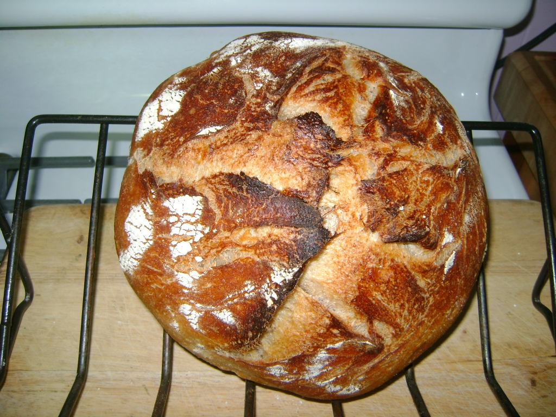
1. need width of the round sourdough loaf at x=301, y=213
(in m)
0.240 metres.
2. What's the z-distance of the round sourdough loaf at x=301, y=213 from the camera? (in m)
0.314 metres.
